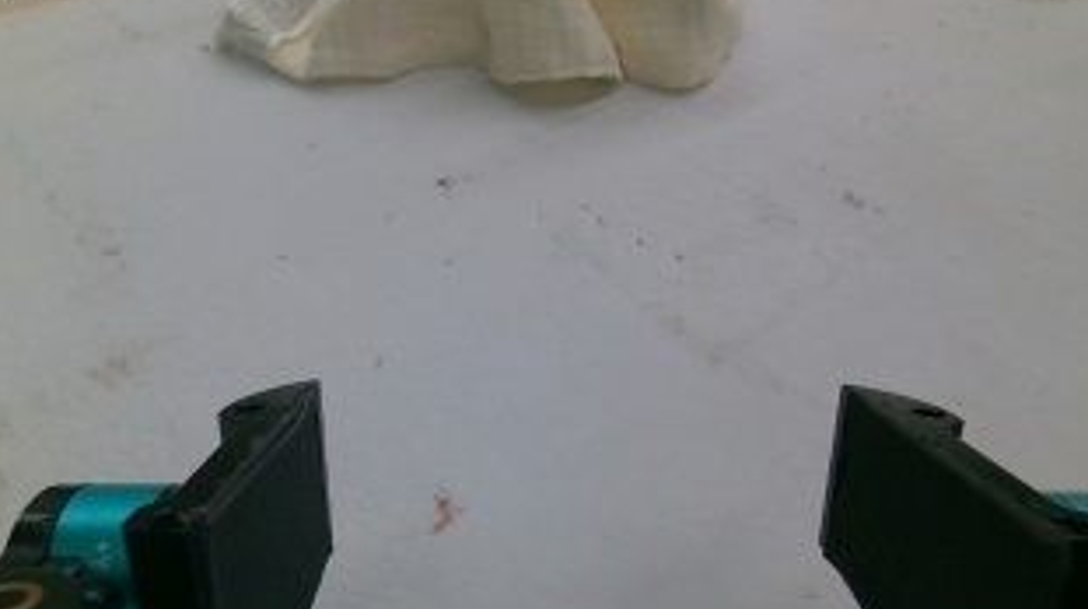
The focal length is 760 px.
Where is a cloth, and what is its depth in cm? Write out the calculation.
Position in the image: (645, 29)
Opposite edges: (218, 33), (736, 33)
Span in the image = 736 - 218 = 518 px
Real span ≈ 22.3 cm
Distance from the camera = focal length × real span / span in the image = 760 × 22.3 / 518 = 32.7 cm
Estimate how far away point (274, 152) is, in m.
0.288
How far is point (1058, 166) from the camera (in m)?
0.284
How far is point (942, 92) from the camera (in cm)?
32.0
